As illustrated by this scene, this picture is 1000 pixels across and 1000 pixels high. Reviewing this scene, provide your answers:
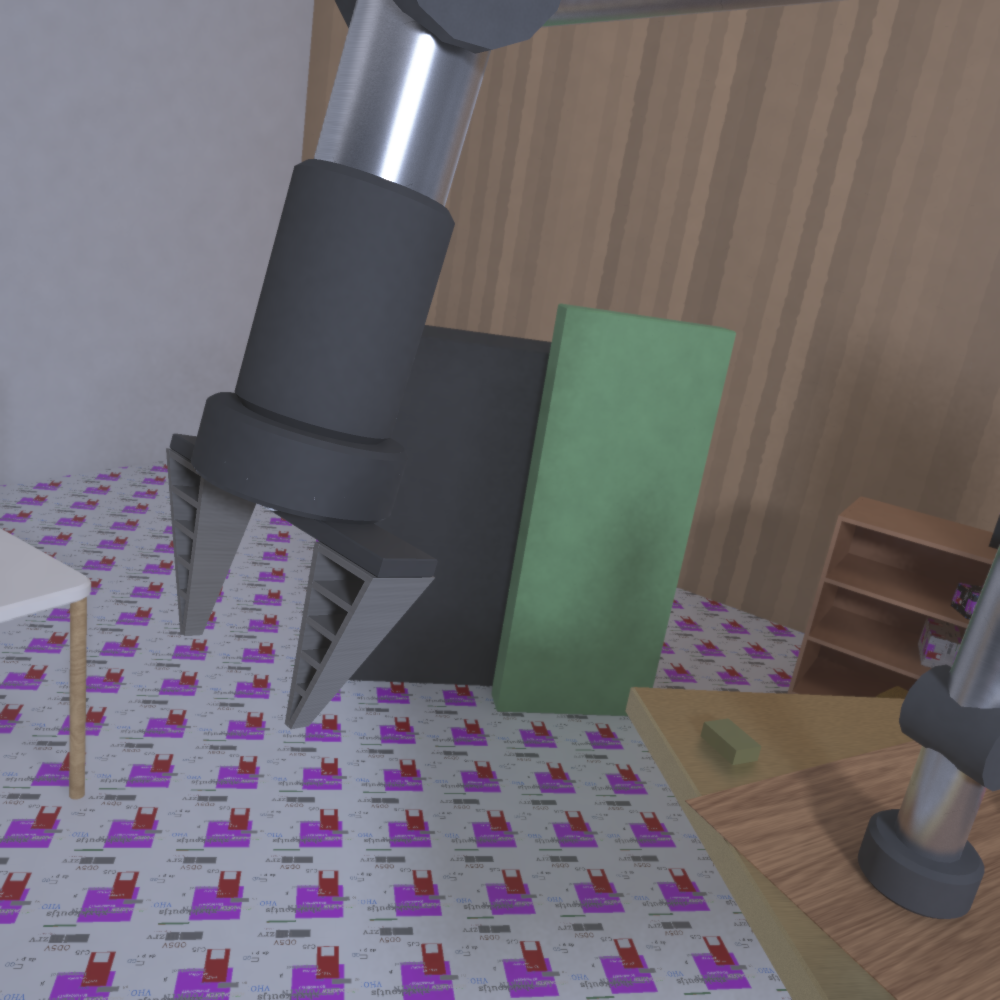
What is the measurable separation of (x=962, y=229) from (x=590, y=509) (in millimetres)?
1518

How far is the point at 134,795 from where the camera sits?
170.8cm

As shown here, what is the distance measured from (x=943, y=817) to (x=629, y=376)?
1.52m

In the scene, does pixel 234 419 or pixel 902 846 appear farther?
pixel 902 846

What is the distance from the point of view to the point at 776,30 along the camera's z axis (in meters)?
2.75

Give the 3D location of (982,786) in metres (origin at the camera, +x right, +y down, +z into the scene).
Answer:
(0.306, 0.181, 0.540)

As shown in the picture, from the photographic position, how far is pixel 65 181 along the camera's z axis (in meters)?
3.06

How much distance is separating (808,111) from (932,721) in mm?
2693

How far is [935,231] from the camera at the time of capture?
8.531 feet

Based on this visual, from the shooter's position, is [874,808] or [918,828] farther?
[874,808]

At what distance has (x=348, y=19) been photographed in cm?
27.5

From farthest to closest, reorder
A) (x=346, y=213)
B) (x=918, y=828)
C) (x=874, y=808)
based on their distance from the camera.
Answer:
(x=874, y=808), (x=918, y=828), (x=346, y=213)

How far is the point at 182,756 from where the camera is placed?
6.062 ft

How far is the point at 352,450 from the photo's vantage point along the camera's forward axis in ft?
0.84

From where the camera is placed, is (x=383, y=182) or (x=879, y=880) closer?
(x=383, y=182)

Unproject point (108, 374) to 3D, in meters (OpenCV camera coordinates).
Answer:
(-1.573, -0.504, 3.424)

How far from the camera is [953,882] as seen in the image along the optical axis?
542 mm

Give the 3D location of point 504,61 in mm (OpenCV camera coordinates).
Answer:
(17, -1690, 3284)

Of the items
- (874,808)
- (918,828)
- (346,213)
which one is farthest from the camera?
(874,808)

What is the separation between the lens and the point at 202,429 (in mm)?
265

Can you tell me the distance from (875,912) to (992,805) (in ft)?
0.70

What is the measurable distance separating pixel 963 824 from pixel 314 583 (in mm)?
490

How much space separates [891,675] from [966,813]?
1.66 metres
